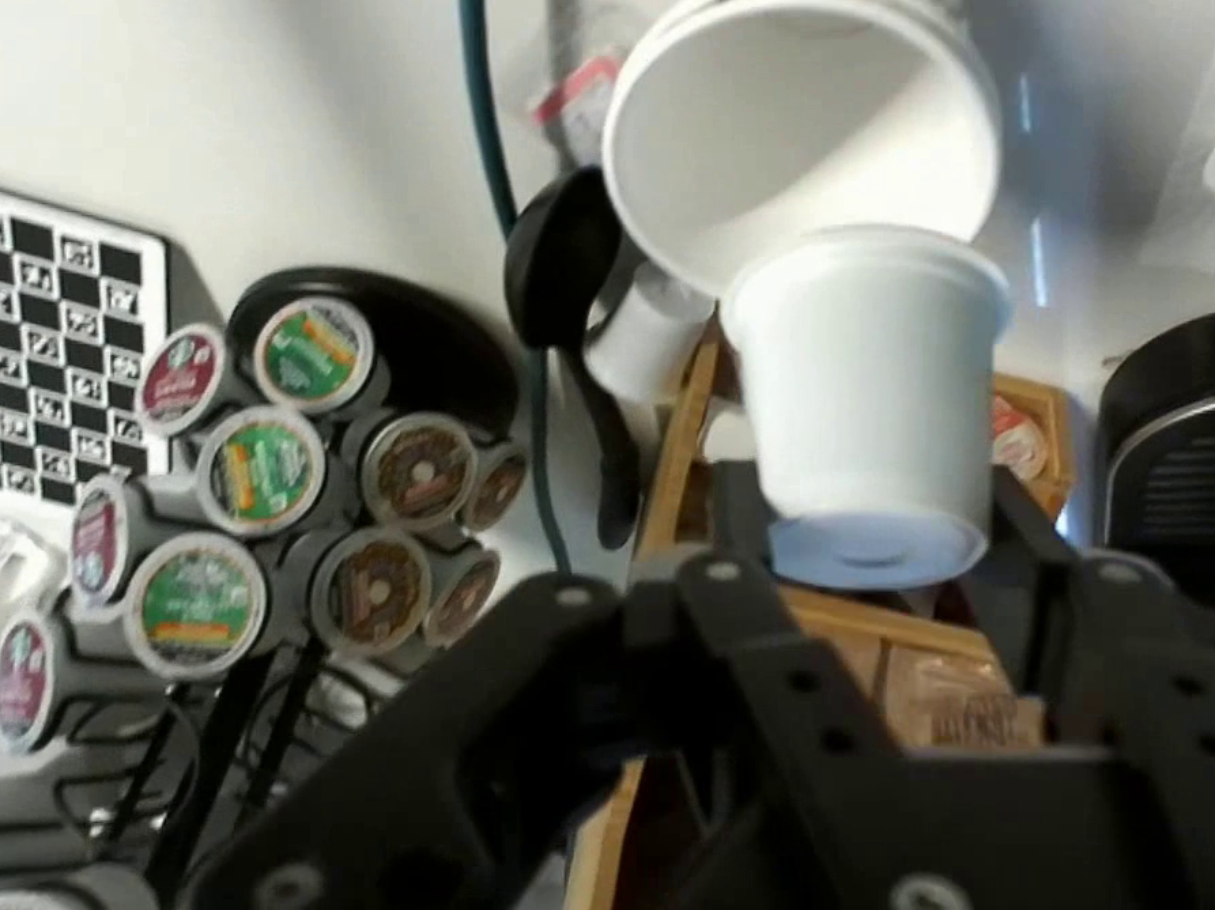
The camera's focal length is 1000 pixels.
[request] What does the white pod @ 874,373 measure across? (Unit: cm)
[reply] 3.9 centimeters
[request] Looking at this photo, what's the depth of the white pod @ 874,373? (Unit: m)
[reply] 0.153 meters
